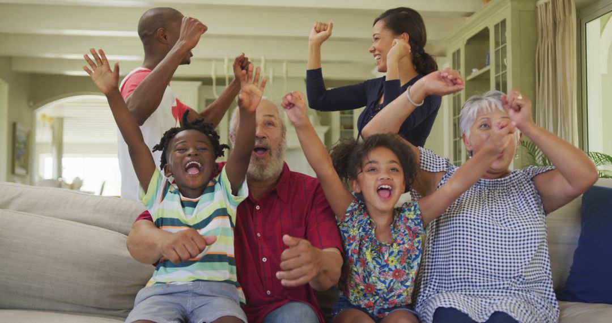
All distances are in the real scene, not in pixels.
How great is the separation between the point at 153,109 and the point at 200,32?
0.31 m

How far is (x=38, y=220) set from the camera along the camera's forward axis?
77.7 inches

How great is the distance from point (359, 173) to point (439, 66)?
642 centimetres

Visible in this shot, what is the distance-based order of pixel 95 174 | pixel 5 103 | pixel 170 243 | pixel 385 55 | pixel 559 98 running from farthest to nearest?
pixel 95 174, pixel 5 103, pixel 559 98, pixel 385 55, pixel 170 243

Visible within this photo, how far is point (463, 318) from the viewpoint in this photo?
1.63 metres

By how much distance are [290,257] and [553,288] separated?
0.99m

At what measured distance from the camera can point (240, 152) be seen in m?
1.73

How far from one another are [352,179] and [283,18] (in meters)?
5.48

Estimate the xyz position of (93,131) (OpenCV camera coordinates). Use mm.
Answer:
(-5820, -831, 16047)

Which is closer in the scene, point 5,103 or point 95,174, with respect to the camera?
point 5,103

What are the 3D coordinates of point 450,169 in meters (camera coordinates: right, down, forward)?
(0.48, 0.03, 1.96)

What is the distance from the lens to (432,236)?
1894 millimetres

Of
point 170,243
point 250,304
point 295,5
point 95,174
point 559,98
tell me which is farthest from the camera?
point 95,174

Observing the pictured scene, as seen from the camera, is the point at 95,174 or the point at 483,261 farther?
the point at 95,174

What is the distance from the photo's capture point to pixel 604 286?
1.97 m

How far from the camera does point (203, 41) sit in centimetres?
819

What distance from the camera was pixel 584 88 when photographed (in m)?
5.05

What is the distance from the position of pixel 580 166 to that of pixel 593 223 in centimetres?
40

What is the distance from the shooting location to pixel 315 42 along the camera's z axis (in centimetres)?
231

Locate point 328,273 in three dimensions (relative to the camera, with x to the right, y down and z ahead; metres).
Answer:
(0.06, 0.31, 1.62)

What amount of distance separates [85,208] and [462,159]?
16.6 ft

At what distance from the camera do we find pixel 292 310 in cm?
164

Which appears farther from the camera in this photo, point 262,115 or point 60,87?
point 60,87
